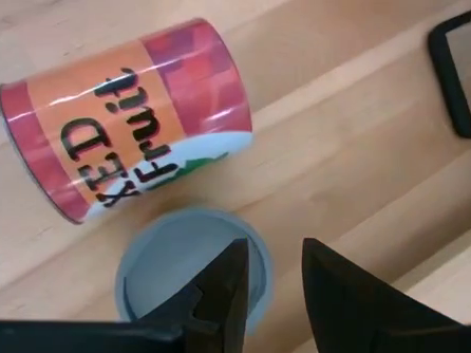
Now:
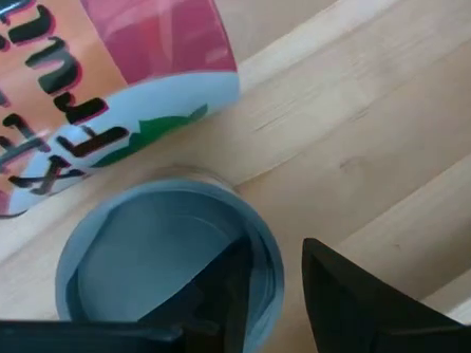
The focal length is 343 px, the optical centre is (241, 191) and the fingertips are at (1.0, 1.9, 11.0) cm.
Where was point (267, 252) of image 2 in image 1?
[261, 259]
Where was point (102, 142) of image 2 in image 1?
[160, 173]
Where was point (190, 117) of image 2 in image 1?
[215, 159]
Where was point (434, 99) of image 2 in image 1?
[378, 153]
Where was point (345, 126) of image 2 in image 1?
[316, 169]
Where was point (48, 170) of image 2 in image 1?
[121, 190]
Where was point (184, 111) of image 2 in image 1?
[213, 155]
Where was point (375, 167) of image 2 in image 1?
[337, 199]
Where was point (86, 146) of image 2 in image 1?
[149, 175]
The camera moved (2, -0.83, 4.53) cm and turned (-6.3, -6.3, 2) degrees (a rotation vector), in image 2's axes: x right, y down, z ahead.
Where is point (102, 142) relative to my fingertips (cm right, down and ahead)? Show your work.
Same point in image 1: (160, 173)
Lens distortion: small
Corrected for the turn = (160, 173) rotated by (6.3, 6.3, -2) degrees = (197, 138)
Parallax in x = 197 - 102 = 95 px
Pixels from centre = 197 - 241 = -44 px
Depth = (focal length × move right - pixels from centre × move ahead) / parallax = (343 × 2 - (-44) × 4.53) / 95 = (686 - (-199.32)) / 95 = 885.32 / 95 = 9.3 cm
Right of the camera = (x - centre x) × depth / focal length = (102 - 241) × 9.3 / 343 = -3.8 cm
Down from the camera = (y - centre y) × depth / focal length = (142 - 191) × 9.3 / 343 = -1.3 cm
Offset = (right, down, depth) - fingertips = (-3.8, -1.3, 9.3) - (1.0, 1.9, 11.0) = (-4.8, -3.2, -1.7) cm
Is that point where the fingertips would close? no
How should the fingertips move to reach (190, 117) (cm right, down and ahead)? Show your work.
Same point in image 1: (215, 159)
Lens distortion: small
Corrected for the turn = (215, 159) rotated by (6.3, 6.3, -2) degrees = (251, 121)
Parallax in x = 251 - 190 = 61 px
Pixels from centre = 251 - 241 = 10 px
Depth = (focal length × move right - pixels from centre × move ahead) / parallax = (343 × 2 - 10 × 4.53) / 61 = (686 - 45.3) / 61 = 640.7 / 61 = 10.5 cm
Right of the camera = (x - centre x) × depth / focal length = (190 - 241) × 10.5 / 343 = -1.6 cm
Down from the camera = (y - centre y) × depth / focal length = (117 - 191) × 10.5 / 343 = -2.3 cm
Offset = (right, down, depth) - fingertips = (-1.6, -2.3, 10.5) - (1.0, 1.9, 11.0) = (-2.6, -4.2, -0.5) cm
Is that point where the fingertips would close? no
